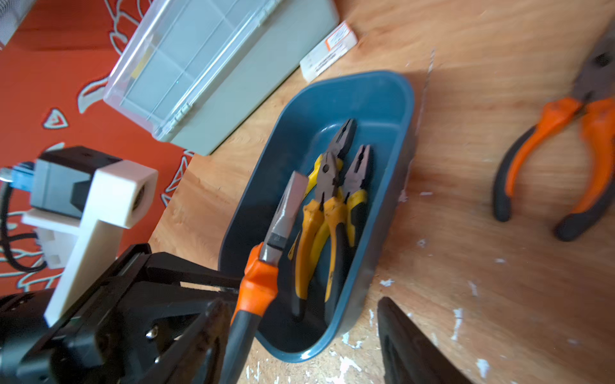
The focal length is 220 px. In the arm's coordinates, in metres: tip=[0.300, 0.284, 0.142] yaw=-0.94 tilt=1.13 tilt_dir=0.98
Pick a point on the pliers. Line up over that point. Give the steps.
Pliers: at (259, 283)
Spot straight below the gripper: (388, 321)
Gap right in the picture ~ -0.040 m
Gap up in the picture ~ 0.016 m
Picture right, in the arm's axes = (cos(yaw), sin(yaw)) = (cos(-0.94), sin(-0.94)) = (0.590, -0.808)
Picture up, in the arm's axes = (-sin(yaw), cos(yaw)) = (0.808, 0.590)
Move = gap right * picture right + gap up * picture up = -0.040 * (0.590, -0.808) + 0.016 * (0.808, 0.590) = (-0.011, 0.042) m
New position = tip + move = (0.300, 0.284) + (-0.011, 0.042) = (0.289, 0.326) m
Distance to move = sqrt((-0.011)**2 + 0.042**2) = 0.043 m
Already lined up (within 0.02 m)? 0.043 >= 0.02, so no
